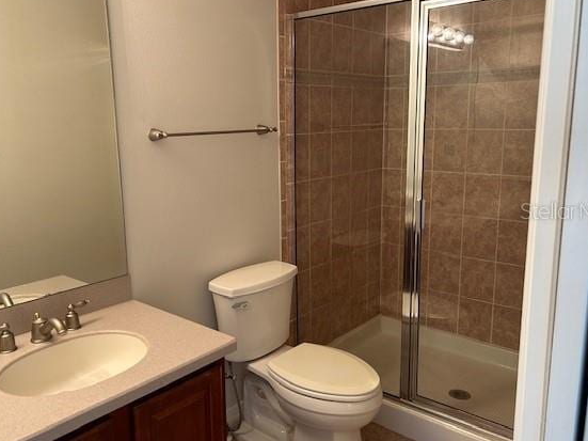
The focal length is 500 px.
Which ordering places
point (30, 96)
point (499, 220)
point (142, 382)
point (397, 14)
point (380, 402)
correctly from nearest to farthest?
point (142, 382) → point (30, 96) → point (380, 402) → point (397, 14) → point (499, 220)

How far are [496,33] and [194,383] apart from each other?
7.37 feet

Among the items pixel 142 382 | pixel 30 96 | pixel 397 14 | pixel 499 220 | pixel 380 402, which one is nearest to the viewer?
pixel 142 382

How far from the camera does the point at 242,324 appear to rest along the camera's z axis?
218cm

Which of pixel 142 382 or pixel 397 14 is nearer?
pixel 142 382

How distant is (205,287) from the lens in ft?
7.47

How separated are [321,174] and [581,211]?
2.42 metres

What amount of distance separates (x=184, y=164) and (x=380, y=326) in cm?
163

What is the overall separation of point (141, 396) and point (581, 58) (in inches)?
51.2

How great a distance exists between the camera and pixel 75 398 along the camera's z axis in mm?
1255

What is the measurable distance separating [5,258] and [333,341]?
6.44ft

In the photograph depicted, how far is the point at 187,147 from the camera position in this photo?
6.94 ft

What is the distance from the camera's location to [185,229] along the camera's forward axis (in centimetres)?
215

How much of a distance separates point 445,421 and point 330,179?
137 cm

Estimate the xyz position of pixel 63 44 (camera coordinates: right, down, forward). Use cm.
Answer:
(-79, -60, 166)

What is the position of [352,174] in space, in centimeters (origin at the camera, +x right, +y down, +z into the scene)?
(35, -28, 299)

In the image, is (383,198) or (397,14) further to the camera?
(383,198)

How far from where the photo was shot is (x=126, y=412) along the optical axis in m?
1.34

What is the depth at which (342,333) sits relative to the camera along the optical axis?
3.10m

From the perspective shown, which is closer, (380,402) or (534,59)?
(380,402)

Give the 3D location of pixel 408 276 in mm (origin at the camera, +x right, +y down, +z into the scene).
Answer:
(597, 290, 2631)

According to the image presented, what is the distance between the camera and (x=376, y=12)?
2537 millimetres

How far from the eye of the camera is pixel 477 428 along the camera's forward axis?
2283mm
